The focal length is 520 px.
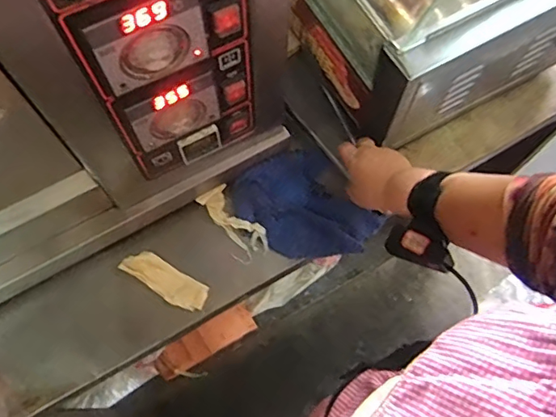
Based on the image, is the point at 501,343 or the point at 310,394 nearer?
the point at 501,343

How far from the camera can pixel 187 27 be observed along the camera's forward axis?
42.6cm

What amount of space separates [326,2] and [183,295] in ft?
1.400

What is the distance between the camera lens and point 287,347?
137.7cm

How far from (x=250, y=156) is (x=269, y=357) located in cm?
81.1

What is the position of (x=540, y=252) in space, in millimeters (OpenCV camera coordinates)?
(212, 36, 426)

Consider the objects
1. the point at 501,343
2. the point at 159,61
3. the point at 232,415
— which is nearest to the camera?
the point at 501,343

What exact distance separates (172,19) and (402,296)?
1.141 metres

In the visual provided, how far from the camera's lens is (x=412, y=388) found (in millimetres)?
326

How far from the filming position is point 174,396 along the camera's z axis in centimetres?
133.4

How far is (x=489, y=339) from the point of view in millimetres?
317

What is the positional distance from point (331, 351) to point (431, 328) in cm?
27.0

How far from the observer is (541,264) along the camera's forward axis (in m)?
0.425

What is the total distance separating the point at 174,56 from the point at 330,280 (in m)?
0.893

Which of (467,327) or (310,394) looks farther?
(310,394)

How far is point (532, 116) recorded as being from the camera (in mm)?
802

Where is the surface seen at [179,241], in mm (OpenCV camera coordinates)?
(-138, 46, 725)

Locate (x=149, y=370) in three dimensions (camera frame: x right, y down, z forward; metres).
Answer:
(-0.272, 0.343, 1.102)

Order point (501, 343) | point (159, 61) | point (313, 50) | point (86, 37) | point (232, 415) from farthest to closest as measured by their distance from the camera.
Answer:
point (232, 415) → point (313, 50) → point (159, 61) → point (86, 37) → point (501, 343)

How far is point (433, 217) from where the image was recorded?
0.560 meters

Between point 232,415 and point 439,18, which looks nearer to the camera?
point 439,18

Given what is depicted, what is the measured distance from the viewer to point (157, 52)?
42.5cm

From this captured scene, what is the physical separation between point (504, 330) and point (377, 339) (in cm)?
110.6
